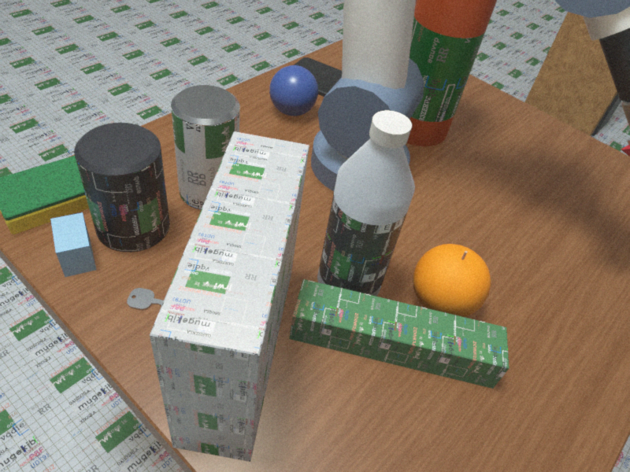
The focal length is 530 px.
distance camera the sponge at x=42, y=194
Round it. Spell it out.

fifty-three centimetres

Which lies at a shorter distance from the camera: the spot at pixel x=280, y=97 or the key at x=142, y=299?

the key at x=142, y=299

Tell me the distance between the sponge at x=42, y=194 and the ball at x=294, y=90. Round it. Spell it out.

thirty-two centimetres

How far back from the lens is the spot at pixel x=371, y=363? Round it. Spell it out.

forty-eight centimetres

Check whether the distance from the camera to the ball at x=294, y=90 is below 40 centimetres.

no

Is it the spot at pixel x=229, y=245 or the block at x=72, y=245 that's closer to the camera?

the spot at pixel x=229, y=245

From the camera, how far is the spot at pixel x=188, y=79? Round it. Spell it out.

one hundred ninety-two centimetres

